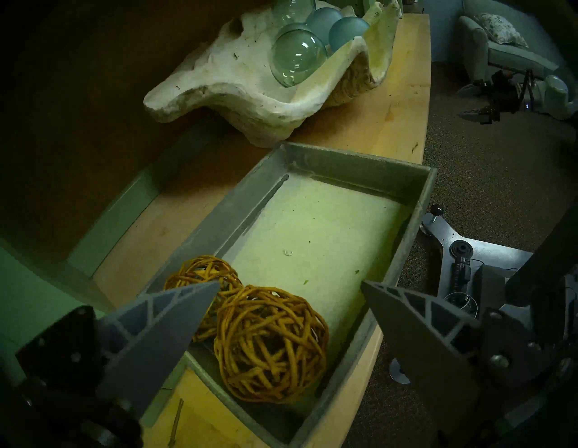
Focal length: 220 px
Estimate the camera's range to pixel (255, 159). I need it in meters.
0.394 m.
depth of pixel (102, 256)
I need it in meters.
0.347 m.
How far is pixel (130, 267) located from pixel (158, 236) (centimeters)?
6.4 cm.
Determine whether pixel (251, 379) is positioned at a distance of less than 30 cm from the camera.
Yes.
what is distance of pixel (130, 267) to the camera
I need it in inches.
12.5 in.
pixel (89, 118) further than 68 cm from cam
No.
